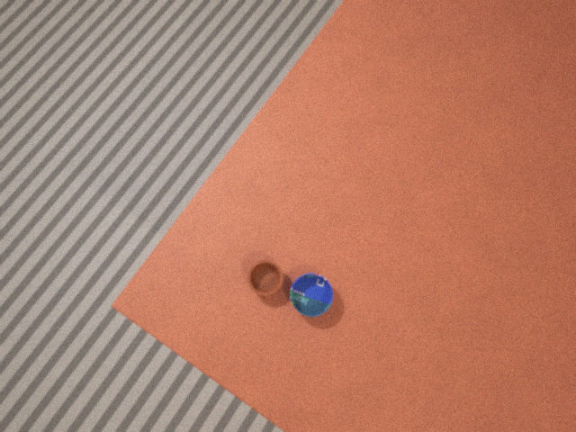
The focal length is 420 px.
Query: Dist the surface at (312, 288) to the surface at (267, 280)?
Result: 71 millimeters
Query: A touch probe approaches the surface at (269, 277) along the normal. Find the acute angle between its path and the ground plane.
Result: 90 degrees
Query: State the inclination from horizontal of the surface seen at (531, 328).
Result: 0 degrees
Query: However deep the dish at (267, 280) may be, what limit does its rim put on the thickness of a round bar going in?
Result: 46 millimeters
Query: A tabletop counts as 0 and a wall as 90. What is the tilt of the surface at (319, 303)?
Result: 0 degrees
